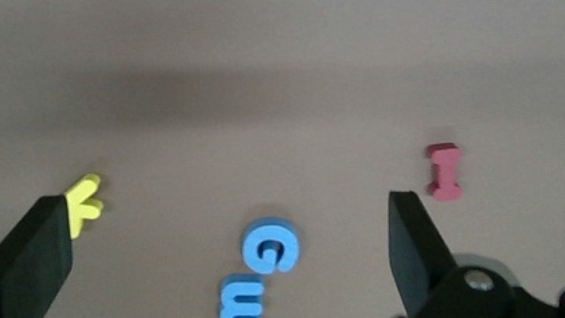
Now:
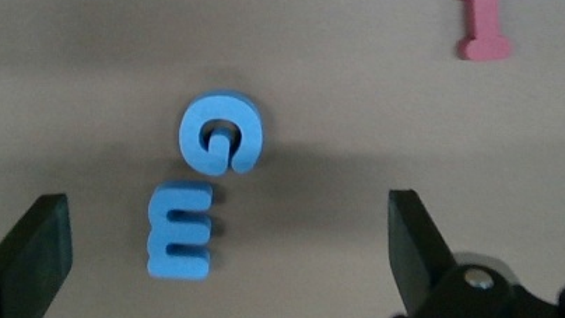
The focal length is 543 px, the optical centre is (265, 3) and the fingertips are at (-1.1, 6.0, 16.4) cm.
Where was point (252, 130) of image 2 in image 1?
[292, 247]
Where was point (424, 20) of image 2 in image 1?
[404, 171]
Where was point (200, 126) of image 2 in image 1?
[257, 244]
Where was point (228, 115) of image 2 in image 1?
[276, 237]
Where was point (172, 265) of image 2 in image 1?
out of view
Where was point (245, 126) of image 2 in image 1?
[287, 244]
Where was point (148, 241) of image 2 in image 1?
[221, 315]
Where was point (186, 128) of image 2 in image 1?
[248, 245]
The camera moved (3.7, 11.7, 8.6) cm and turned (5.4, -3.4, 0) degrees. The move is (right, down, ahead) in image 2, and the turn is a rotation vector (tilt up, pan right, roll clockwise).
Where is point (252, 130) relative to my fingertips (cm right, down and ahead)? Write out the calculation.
Same point in image 1: (292, 247)
Lens distortion: small
Corrected for the turn = (292, 247) rotated by (-5.4, 3.4, 0) degrees = (327, 313)
Shift in y = 313 - 130 = 183 px
Pixels from centre = 313 - 3 = 310 px
Depth = (focal length * move down - pixels from centre * move ahead) / shift = (543 * 11.7 - 310 * 8.6) / 183 = (6353.1 - 2666) / 183 = 3687.1 / 183 = 20.1 cm
Right of the camera = (x - centre x) * depth / focal length = (252 - 265) * 20.1 / 543 = -0.5 cm
Down from the camera = (y - centre y) * depth / focal length = (130 - 3) * 20.1 / 543 = 4.7 cm
Offset = (right, down, depth) - fingertips = (-0.5, 4.7, 20.1) - (-1.1, 6.0, 16.4) = (0.6, -1.3, 3.7) cm
Between the fingers? no
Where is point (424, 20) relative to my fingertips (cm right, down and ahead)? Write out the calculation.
Same point in image 1: (404, 171)
Lens distortion: small
Corrected for the turn = (404, 171) rotated by (-5.4, 3.4, 0) degrees = (444, 233)
Shift in y = 233 - 20 = 213 px
Pixels from centre = 233 - 3 = 230 px
Depth = (focal length * move down - pixels from centre * move ahead) / shift = (543 * 11.7 - 230 * 8.6) / 213 = (6353.1 - 1978) / 213 = 4375.1 / 213 = 20.5 cm
Right of the camera = (x - centre x) * depth / focal length = (424 - 265) * 20.5 / 543 = 6.0 cm
Down from the camera = (y - centre y) * depth / focal length = (20 - 3) * 20.5 / 543 = 0.6 cm
Offset = (right, down, depth) - fingertips = (6.0, 0.6, 20.5) - (-1.1, 6.0, 16.4) = (7.1, -5.4, 4.1) cm
Between the fingers? no
